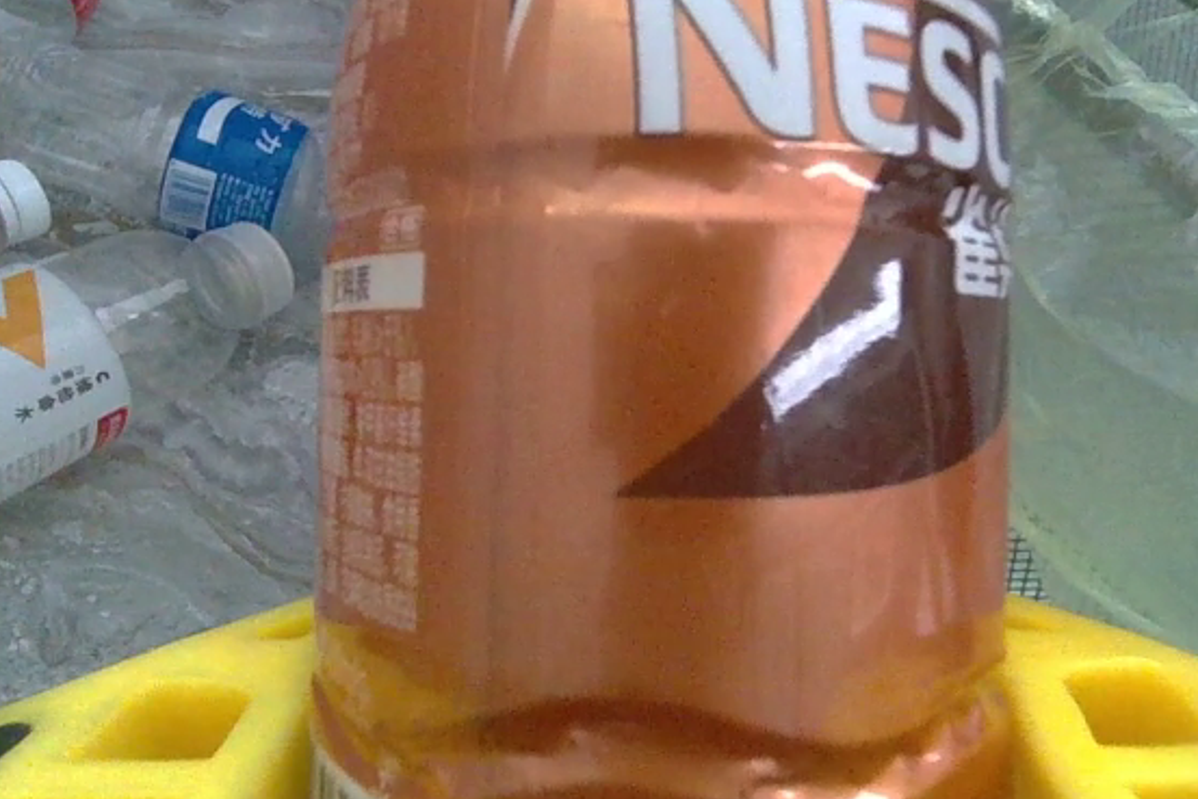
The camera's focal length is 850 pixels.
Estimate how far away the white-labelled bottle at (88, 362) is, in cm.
27.3
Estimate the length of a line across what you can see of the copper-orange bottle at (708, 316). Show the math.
True size ~ 5.5 cm
Endpoints: (326, 316), (1006, 316)
Size in pixels = 1006 - 326 = 680 px
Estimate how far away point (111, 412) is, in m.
0.273
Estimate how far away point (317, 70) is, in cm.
50.3
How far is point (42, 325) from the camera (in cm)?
25.8
